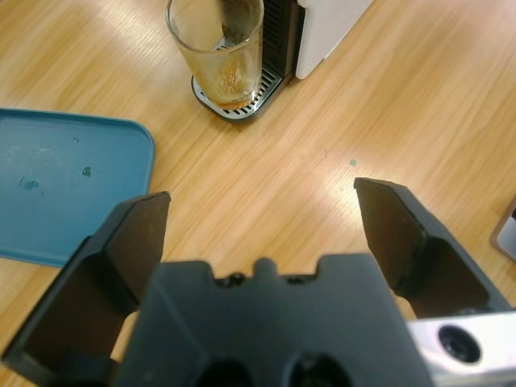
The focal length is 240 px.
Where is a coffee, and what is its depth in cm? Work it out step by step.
Pixel: (230, 81)
Edge pixels: (182, 55), (262, 55)
Size in pixels = 262 - 182 = 80 px
True size ≈ 6.5 cm
Distance = focal length · true size / size in pixels = 240 · 6.5 / 80 = 19.5 cm
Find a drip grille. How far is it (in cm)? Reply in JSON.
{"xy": [267, 83], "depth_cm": 25.7}
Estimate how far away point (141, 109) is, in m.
0.283
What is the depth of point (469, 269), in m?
0.063
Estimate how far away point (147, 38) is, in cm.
29.3
